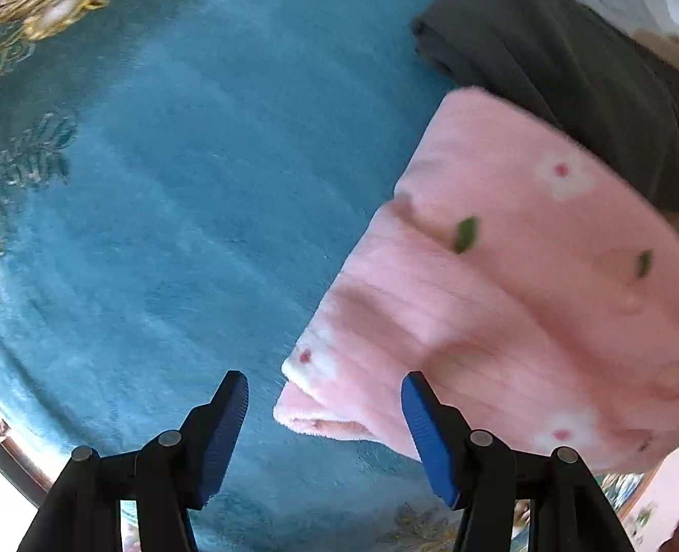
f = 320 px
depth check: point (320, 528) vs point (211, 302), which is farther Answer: Looks like point (320, 528).
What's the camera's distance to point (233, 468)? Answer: I'd say 203 mm.
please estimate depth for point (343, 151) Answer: It's 204 mm away.
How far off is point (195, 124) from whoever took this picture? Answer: Estimated at 182 mm.
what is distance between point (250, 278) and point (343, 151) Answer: Close to 106 mm.
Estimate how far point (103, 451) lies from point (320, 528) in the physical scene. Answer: The distance is about 208 mm.
